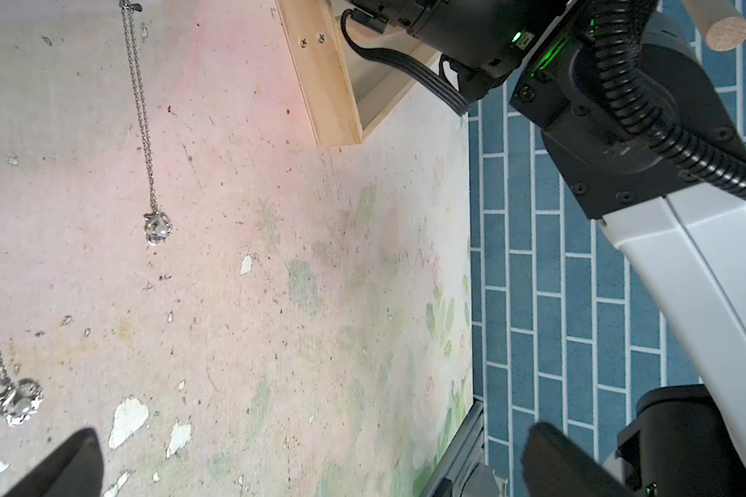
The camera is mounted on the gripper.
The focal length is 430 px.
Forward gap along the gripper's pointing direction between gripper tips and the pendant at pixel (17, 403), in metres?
Roughly 0.050 m

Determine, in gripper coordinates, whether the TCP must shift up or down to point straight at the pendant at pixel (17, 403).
Down

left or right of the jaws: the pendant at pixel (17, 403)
Left

